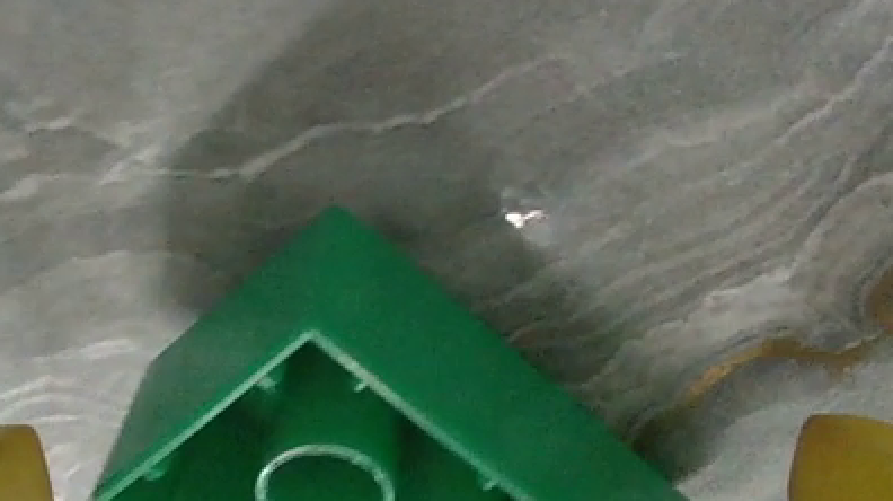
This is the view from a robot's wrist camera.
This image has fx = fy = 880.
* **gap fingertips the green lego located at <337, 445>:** 16mm
